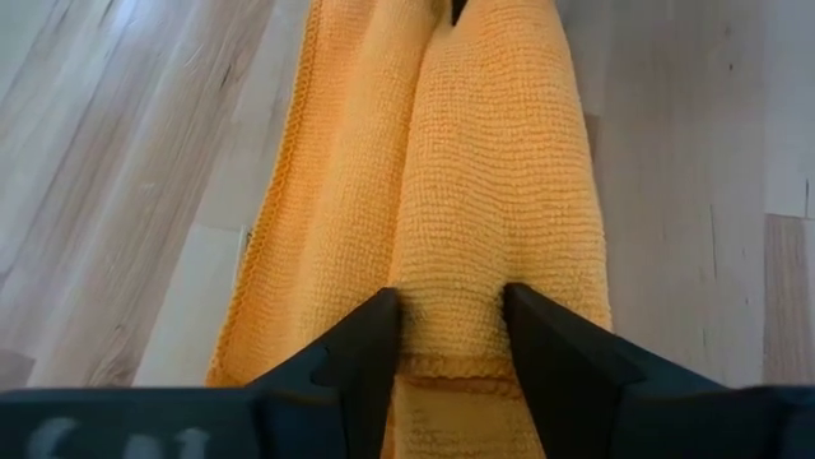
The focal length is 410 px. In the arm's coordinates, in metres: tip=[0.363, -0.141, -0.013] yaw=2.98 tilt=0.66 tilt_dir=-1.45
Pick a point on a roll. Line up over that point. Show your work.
Roll: at (453, 300)
Where the gripper would land: (449, 305)
Offset right in the picture: about 0.002 m
Offset up in the picture: about 0.000 m
Picture right, in the arm's axes = (cos(yaw), sin(yaw)) = (cos(2.98), sin(2.98)) = (-0.987, 0.161)
Picture up, in the arm's axes = (-sin(yaw), cos(yaw)) = (-0.161, -0.987)
Move = offset right * picture right + offset up * picture up = 0.002 * (-0.987, 0.161) + 0.000 * (-0.161, -0.987) = (-0.002, 0.000) m
New position = tip + move = (0.363, -0.141) + (-0.002, 0.000) = (0.361, -0.141) m
Length of the move = sqrt((-0.002)^2 + 0.000^2) = 0.002 m
Lined up already (within 0.02 m)? 0.002 < 0.02, so yes
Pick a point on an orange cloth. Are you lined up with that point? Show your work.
Orange cloth: at (324, 191)
Where the gripper would land: (449, 305)
Offset right in the picture: about -0.036 m
Offset up in the picture: about 0.034 m
Picture right, in the arm's axes = (cos(yaw), sin(yaw)) = (cos(2.98), sin(2.98)) = (-0.987, 0.161)
Picture up, in the arm's axes = (-sin(yaw), cos(yaw)) = (-0.161, -0.987)
Move = offset right * picture right + offset up * picture up = -0.036 * (-0.987, 0.161) + 0.034 * (-0.161, -0.987) = (0.030, -0.039) m
New position = tip + move = (0.363, -0.141) + (0.030, -0.039) = (0.393, -0.180) m
Length of the move = sqrt(0.030^2 + (-0.039)^2) = 0.049 m
Lined up (within 0.02 m)? 0.049 >= 0.02, so no
